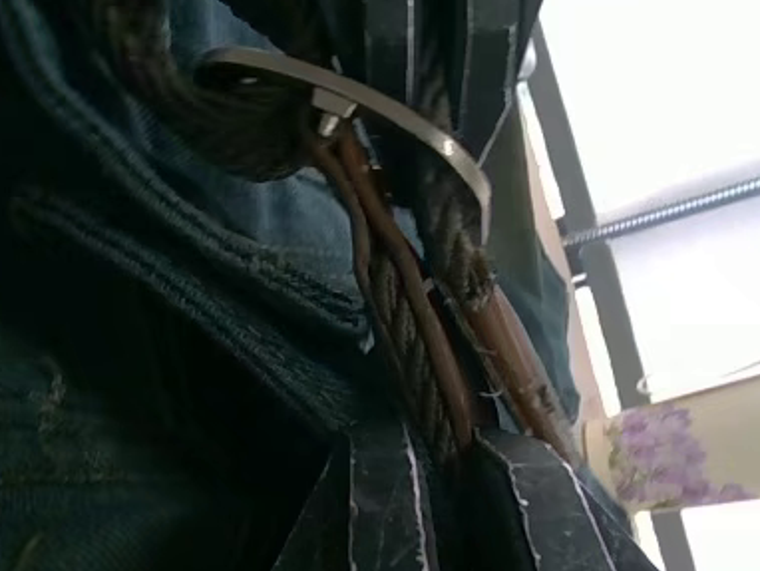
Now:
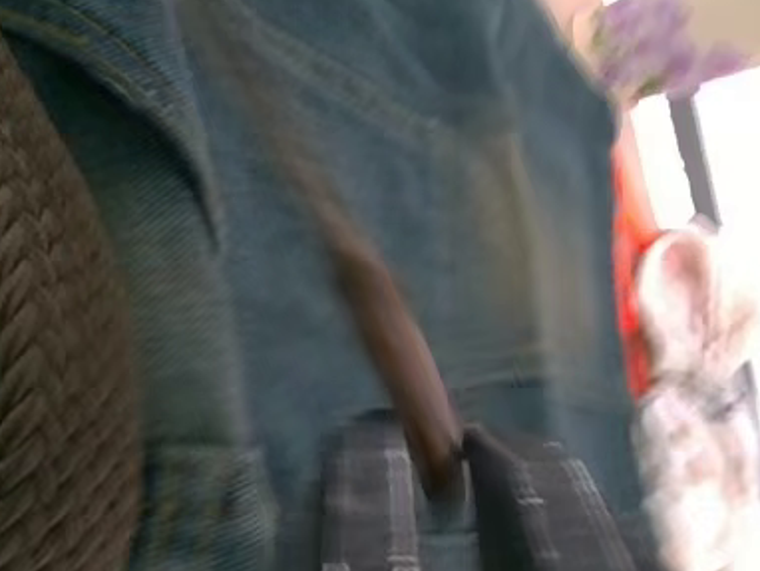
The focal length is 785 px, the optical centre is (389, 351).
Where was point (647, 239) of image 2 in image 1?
out of view
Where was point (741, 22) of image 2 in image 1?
[754, 466]
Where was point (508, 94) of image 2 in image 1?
out of view
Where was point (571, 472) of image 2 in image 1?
on the gripper
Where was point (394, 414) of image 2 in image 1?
on the gripper
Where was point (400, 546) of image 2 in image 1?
on the gripper
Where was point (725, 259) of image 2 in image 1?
out of view
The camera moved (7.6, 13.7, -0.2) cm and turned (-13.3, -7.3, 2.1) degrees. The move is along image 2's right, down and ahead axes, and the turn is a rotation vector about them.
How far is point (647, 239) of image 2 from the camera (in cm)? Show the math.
Match in image 1: out of view, so can't triangulate
Depth ≈ 50.9 cm
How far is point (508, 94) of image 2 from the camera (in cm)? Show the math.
Match in image 1: out of view, so can't triangulate
Depth ≈ 34.1 cm
